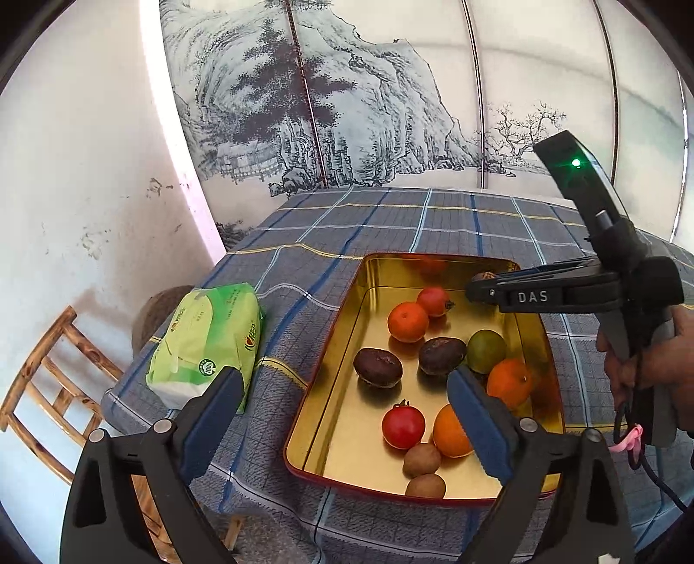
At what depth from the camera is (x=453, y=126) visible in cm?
60.6

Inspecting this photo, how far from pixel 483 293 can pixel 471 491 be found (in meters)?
0.156

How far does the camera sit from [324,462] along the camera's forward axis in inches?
6.74

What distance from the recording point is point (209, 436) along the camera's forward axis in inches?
2.94

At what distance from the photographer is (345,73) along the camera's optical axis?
55.6 cm

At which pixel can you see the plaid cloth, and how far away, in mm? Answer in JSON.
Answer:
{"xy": [299, 278], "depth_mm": 343}

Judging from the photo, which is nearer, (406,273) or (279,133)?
(406,273)

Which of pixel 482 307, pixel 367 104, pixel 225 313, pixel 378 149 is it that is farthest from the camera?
pixel 378 149

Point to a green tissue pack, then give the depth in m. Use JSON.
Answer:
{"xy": [208, 338], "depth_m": 0.214}

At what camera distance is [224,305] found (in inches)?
10.02

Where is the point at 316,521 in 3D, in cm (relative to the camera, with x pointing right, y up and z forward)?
(-2.0, -15.7, 13.5)

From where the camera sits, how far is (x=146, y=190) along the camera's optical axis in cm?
70.0

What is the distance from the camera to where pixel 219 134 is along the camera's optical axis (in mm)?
716

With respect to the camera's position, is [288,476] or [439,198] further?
[439,198]

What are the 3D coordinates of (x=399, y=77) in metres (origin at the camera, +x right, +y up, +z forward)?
(0.149, 0.598, 0.541)

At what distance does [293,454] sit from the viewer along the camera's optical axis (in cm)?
14.3

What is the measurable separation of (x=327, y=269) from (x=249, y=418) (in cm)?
23.4

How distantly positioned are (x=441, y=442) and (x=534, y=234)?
413 millimetres

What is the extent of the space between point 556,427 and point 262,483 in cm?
19.7
